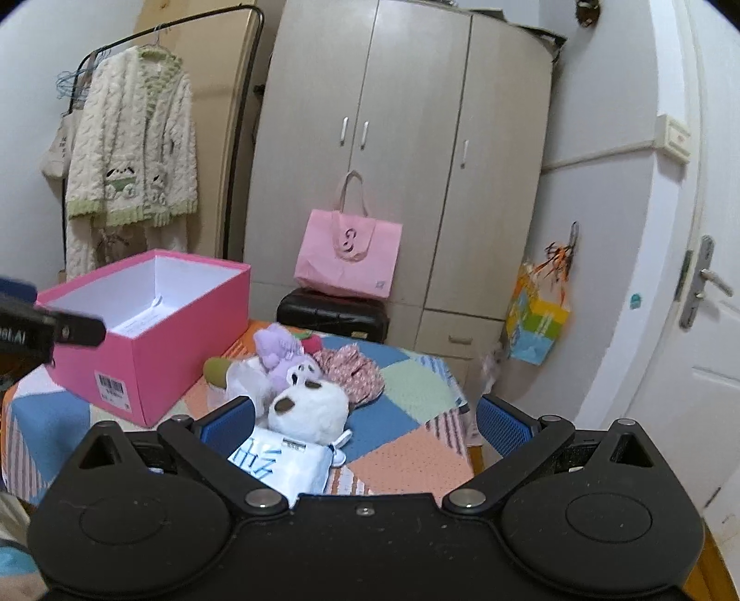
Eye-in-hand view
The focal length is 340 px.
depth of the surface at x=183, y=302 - 55.4 centimetres
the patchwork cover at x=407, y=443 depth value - 37.1 centimetres
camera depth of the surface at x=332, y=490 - 29.1 centimetres
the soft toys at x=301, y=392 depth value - 32.2 centimetres
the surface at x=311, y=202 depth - 116.2 centimetres
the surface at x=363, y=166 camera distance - 111.2 centimetres
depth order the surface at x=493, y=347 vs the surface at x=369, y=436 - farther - The surface at x=493, y=347
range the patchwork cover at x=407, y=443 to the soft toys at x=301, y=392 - 13.8 centimetres
